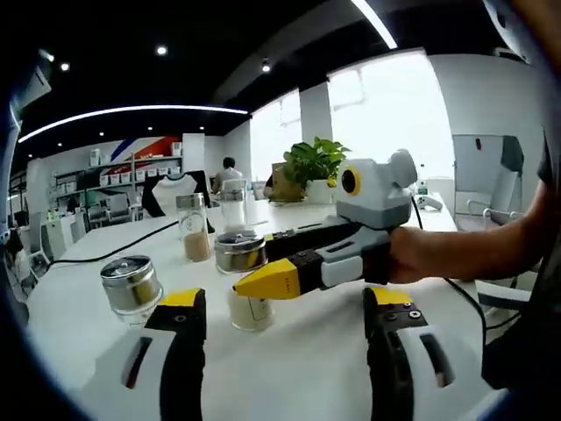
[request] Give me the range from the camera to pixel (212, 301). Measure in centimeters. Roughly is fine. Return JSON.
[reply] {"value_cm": 19}
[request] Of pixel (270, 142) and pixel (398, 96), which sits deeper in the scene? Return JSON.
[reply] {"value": "pixel (270, 142)"}
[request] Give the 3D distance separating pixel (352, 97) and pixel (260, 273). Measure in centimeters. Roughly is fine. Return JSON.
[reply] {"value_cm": 292}
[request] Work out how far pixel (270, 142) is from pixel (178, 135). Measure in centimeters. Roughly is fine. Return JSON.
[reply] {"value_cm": 291}
